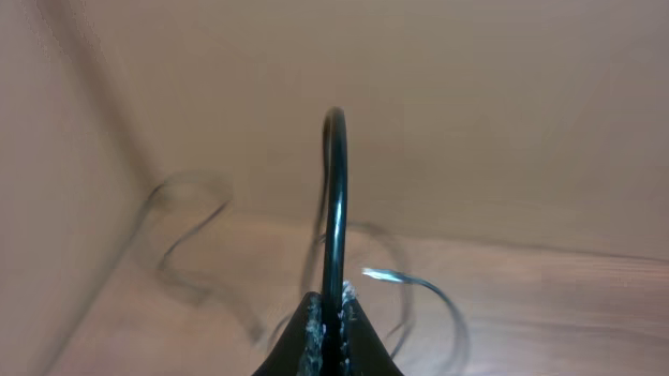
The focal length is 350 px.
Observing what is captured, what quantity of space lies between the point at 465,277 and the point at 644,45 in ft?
1.493

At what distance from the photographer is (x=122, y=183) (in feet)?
2.376

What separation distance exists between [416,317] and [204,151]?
51.0 cm

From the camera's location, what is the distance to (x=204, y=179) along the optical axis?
0.741 metres

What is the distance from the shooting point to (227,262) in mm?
712

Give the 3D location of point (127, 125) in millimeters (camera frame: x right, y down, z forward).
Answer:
(-399, -120, 667)

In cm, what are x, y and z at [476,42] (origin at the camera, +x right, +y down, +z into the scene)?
(18.7, -19.2, 45.5)

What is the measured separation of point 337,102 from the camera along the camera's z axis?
55.3 centimetres

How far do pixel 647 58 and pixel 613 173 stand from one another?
19.9 centimetres

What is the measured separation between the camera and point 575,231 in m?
0.673

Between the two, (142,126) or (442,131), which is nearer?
(442,131)

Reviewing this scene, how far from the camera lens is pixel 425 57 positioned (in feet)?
1.576

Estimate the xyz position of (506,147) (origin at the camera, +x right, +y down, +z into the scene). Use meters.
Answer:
(0.279, -0.066, 0.560)

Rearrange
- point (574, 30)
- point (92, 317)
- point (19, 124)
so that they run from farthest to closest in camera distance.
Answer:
point (92, 317), point (19, 124), point (574, 30)

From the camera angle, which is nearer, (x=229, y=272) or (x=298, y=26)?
(x=298, y=26)

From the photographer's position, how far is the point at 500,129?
0.540 m

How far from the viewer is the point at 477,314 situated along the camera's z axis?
0.632 m

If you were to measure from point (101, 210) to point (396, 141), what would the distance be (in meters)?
0.581

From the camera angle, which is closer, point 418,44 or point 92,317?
point 418,44

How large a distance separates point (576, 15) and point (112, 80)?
2.301ft

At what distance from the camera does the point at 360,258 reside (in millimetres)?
715

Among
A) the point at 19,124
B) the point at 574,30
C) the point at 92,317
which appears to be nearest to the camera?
the point at 574,30

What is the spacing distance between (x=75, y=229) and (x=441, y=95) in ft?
2.199
